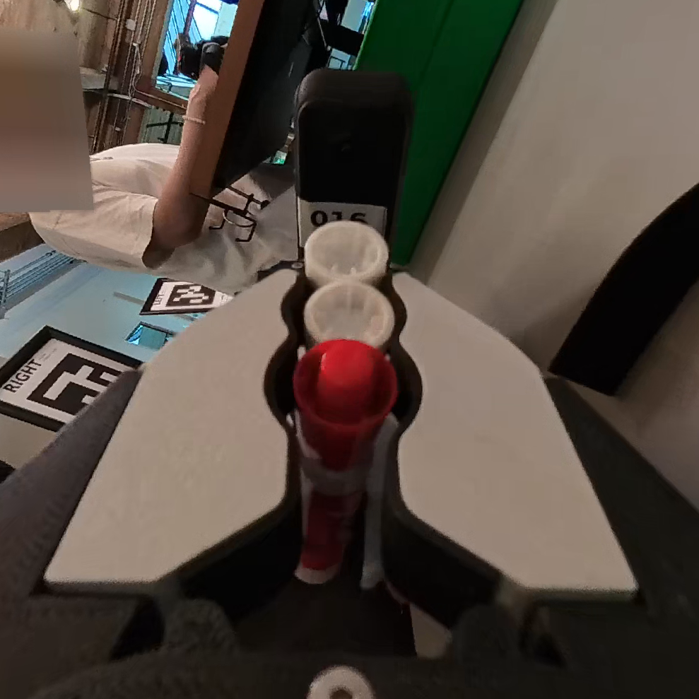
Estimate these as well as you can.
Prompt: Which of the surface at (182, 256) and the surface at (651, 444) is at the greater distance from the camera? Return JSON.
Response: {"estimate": "surface at (182, 256)"}

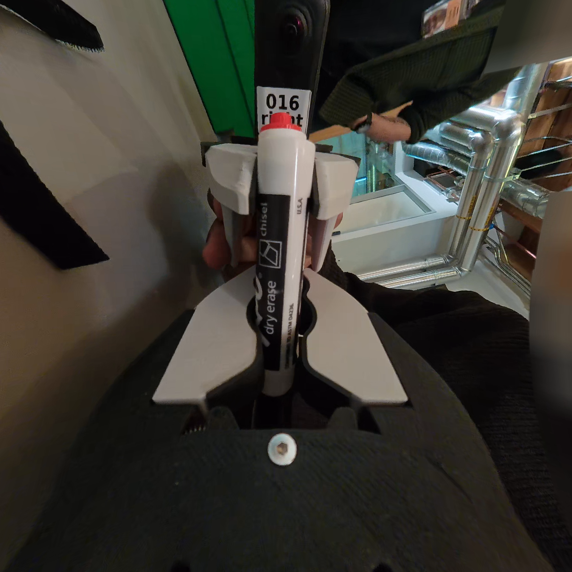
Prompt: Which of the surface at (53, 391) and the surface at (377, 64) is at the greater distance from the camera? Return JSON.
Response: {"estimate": "surface at (377, 64)"}

